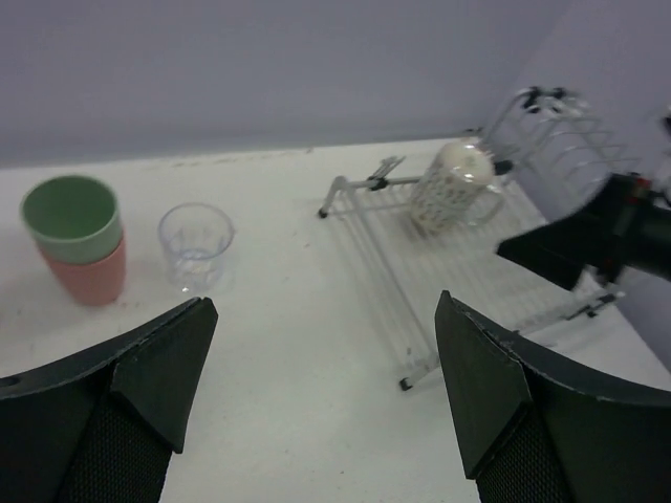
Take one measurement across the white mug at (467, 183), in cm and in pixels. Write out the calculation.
True size ~ 13.9 cm
Edge pixels: (433, 231), (488, 155)
Size in the image = sqrt((488 - 433)**2 + (231 - 155)**2) = 94 px
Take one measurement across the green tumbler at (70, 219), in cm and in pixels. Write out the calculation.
True size ~ 8.5 cm
Edge pixels: (62, 176), (80, 264)
Size in the image = sqrt((80 - 62)**2 + (264 - 176)**2) = 90 px
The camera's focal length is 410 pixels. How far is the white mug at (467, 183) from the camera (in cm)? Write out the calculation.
Distance = focal length * true size / size in the image = 410 * 13.9 / 94 = 60.6 cm
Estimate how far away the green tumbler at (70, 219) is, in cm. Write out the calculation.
Distance = focal length * true size / size in the image = 410 * 8.5 / 90 = 38.7 cm
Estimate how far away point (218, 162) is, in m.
0.66
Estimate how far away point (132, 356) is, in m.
0.09
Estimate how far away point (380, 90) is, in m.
0.76
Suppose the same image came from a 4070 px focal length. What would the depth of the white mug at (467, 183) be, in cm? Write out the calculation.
Distance = focal length * true size / size in the image = 4070 * 13.9 / 94 = 601.8 cm
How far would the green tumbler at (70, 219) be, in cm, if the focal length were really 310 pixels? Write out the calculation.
Distance = focal length * true size / size in the image = 310 * 8.5 / 90 = 29.3 cm
